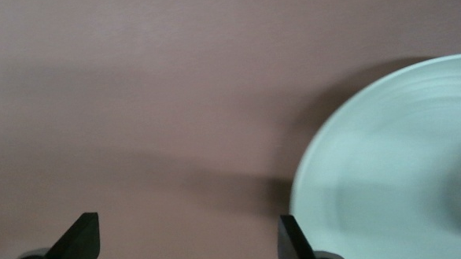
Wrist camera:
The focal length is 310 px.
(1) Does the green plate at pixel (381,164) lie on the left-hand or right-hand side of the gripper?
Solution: Right
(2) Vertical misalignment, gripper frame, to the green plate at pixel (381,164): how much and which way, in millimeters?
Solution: Up: 11 mm
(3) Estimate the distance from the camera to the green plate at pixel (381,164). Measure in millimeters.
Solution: 232 mm
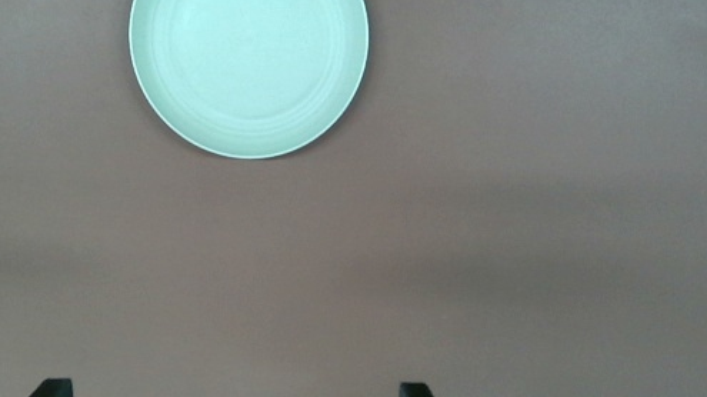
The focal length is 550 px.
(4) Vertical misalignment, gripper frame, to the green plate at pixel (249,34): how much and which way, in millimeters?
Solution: Up: 170 mm
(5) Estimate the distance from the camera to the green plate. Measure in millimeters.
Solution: 541 mm
